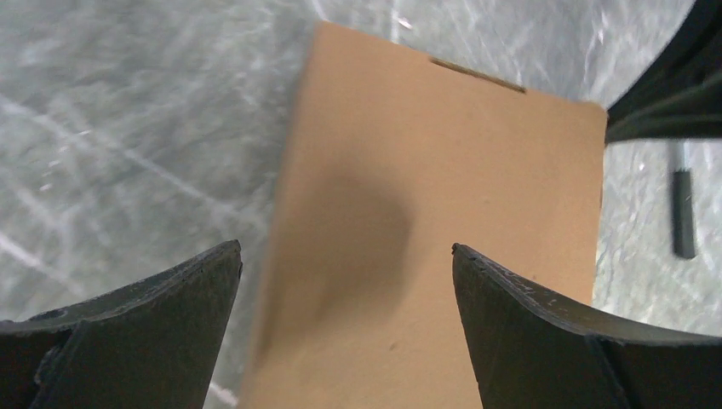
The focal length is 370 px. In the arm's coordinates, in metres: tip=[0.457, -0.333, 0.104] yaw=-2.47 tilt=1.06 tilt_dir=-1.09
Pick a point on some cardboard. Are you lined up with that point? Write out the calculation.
Cardboard: pixel (442, 157)
Where the gripper would land if it went straight down: (332, 250)
Offset right in the picture ≈ 0.056 m
Offset up in the picture ≈ 0.048 m
Picture right, in the arm's axes = (cos(yaw), sin(yaw)) = (cos(-2.47), sin(-2.47)) = (-0.783, -0.622)
Picture up, in the arm's axes = (-sin(yaw), cos(yaw)) = (0.622, -0.783)
Move = offset right * picture right + offset up * picture up = 0.056 * (-0.783, -0.622) + 0.048 * (0.622, -0.783) = (-0.014, -0.072) m
Target = tip + move = (0.457, -0.333) + (-0.014, -0.072) = (0.443, -0.405) m
Distance to move = sqrt((-0.014)^2 + (-0.072)^2) = 0.073 m
Lined up (within 0.02 m)? 0.073 >= 0.02, so no
